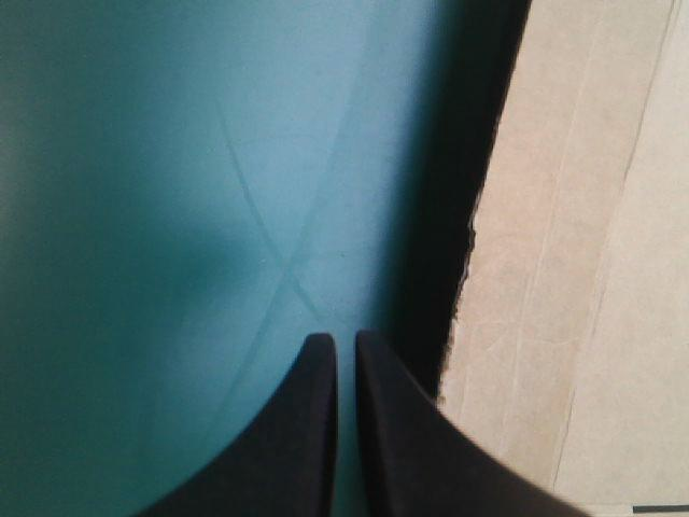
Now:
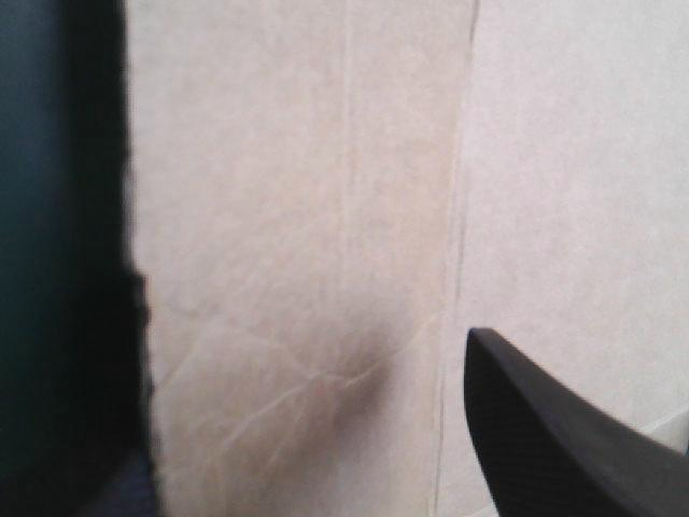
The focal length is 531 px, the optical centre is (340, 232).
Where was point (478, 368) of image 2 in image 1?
on the gripper
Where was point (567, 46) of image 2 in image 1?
[684, 206]
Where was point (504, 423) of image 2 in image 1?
on the gripper
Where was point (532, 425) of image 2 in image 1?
on the gripper
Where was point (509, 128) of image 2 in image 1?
[639, 247]
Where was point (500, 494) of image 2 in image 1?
on the gripper
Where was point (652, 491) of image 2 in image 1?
on the gripper
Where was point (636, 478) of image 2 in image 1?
on the gripper
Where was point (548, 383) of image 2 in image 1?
on the gripper
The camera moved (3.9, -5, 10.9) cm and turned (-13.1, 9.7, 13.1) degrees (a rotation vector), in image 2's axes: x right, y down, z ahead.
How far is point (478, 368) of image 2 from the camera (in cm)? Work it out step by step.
Same point in image 1: it moves with the camera, so can't triangulate
Depth ~ 10.8 cm
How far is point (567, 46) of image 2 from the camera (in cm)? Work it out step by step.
Same point in image 1: (684, 206)
Lens distortion: small
Corrected for the turn = (684, 206) rotated by (13.1, -9.7, -13.1) degrees = (555, 23)
Shift in y = 23 - 46 = -23 px
Pixels from centre = 23 - 232 = -209 px
Depth = (focal length * move down - pixels from centre * move ahead) / shift = (531 * (-5) - (-209) * 10.9) / (-23) = (-2655 - (-2278.1)) / (-23) = -376.9 / (-23) = 16.4 cm
